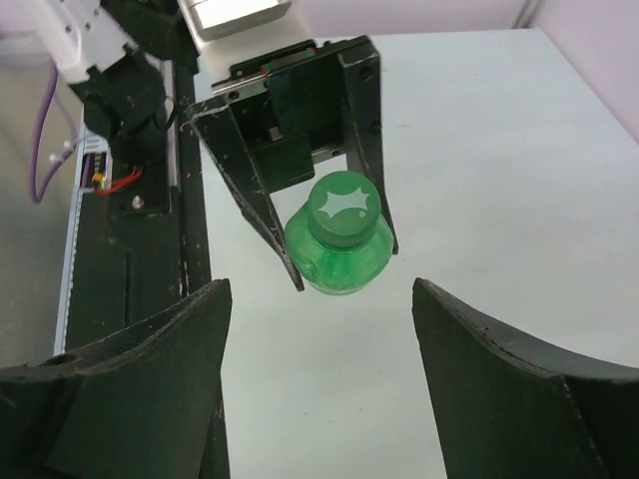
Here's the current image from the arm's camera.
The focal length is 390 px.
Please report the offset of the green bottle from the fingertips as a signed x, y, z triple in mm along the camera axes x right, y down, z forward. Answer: (7, -19, 5)
